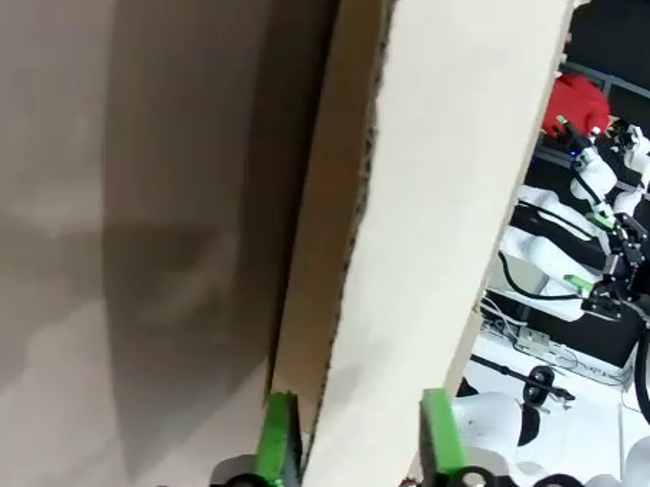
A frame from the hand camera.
Input: Is the spot at pixel 4,184 at a shallower depth than the spot at pixel 596,2?
A) Yes B) No
Output: A)
Input: So how far is the spot at pixel 136,413 from the spot at pixel 4,184?
A) 3.5 cm B) 11.8 cm C) 6.4 cm
Output: B)
Input: the depth at the spot at pixel 84,268?
A) 14.8 cm B) 9.4 cm
Output: A)
